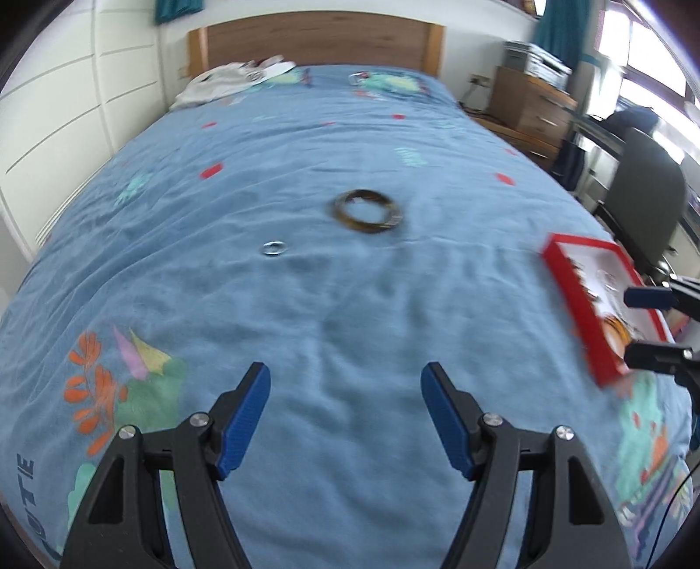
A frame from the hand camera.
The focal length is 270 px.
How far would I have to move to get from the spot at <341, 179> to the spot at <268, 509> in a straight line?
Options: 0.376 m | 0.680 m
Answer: 0.376 m
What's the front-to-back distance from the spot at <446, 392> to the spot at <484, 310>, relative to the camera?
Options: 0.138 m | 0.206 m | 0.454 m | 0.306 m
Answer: 0.138 m
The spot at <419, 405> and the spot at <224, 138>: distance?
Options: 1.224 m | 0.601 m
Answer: 0.601 m
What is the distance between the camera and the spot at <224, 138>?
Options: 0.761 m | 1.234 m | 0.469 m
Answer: 0.469 m
